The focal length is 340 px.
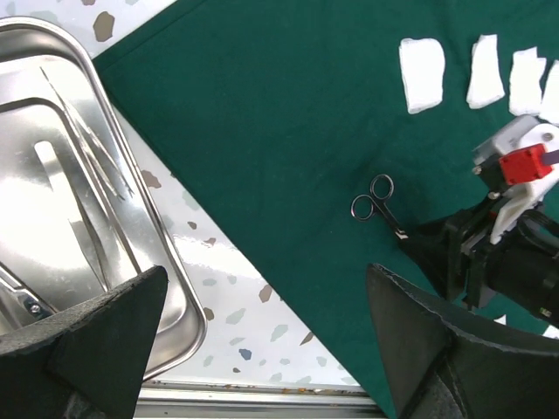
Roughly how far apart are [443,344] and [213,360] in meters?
0.273

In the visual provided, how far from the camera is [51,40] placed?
0.697 ft

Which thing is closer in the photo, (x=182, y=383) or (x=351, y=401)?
(x=182, y=383)

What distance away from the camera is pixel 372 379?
386 mm

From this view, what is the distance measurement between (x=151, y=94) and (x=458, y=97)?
1.012 ft

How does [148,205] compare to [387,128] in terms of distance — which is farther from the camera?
[387,128]

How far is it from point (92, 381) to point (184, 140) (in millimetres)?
206

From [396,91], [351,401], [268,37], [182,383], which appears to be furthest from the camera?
[351,401]

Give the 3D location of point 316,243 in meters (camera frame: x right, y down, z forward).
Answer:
(0.030, 0.030, 0.327)

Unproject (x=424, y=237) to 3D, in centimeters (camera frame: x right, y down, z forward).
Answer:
(13.4, 2.5, 32.6)

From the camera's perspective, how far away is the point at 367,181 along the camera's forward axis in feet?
1.102

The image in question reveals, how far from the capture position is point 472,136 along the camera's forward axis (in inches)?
14.91

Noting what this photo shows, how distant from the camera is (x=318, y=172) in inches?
12.37

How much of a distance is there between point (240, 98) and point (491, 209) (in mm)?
210

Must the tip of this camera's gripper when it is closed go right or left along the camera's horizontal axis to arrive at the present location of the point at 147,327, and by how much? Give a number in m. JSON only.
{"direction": "left", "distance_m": 0.042}

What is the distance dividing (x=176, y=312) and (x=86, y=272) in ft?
0.255

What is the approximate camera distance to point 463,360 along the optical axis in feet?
0.232

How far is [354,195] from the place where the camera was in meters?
0.333

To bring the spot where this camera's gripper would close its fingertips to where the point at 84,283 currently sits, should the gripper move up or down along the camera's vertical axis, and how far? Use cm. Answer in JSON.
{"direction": "down", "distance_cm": 2.9}

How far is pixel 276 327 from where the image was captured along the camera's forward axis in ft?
1.078

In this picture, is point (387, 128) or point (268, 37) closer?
point (268, 37)

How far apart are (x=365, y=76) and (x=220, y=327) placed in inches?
10.51

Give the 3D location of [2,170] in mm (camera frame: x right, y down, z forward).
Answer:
(-189, -28, 225)

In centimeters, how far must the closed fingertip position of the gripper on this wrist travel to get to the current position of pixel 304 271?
18.4

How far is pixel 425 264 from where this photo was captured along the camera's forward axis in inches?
13.12

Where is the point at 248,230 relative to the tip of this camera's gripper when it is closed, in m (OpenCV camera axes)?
(-0.024, -0.009, 0.150)

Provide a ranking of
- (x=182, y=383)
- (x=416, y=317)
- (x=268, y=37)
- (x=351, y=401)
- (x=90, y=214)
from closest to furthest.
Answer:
(x=416, y=317), (x=90, y=214), (x=268, y=37), (x=182, y=383), (x=351, y=401)
